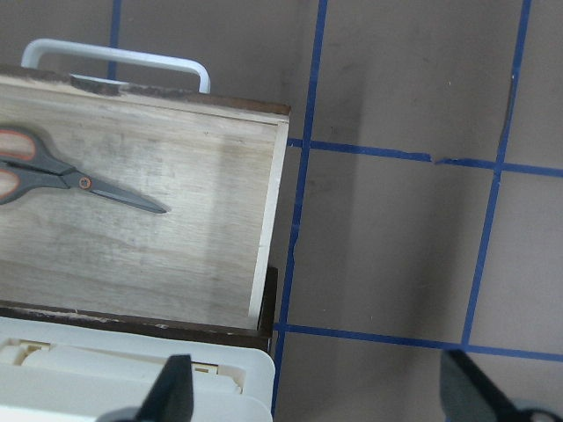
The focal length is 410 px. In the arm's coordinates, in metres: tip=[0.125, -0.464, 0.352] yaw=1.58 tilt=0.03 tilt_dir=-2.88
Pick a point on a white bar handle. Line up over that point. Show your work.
White bar handle: at (38, 47)
Going straight down, the gripper lands at: (297, 237)
Error right in the image ≈ -0.226 m
Error up in the image ≈ 0.193 m
Image right, in the arm's axes = (cos(yaw), sin(yaw)) = (cos(1.58), sin(1.58)) = (-0.009, 1.000)
Image up, in the arm's axes = (-sin(yaw), cos(yaw)) = (-1.000, -0.009)
Move = error right * image right + error up * image up = -0.226 * (-0.009, 1.000) + 0.193 * (-1.000, -0.009) = (-0.191, -0.228) m
Goal = tip + move = (0.125, -0.464) + (-0.191, -0.228) = (-0.066, -0.692) m
Distance to move = sqrt((-0.191)^2 + (-0.228)^2) = 0.297 m
Lined up to begin with (within 0.02 m)? 0.297 >= 0.02, so no
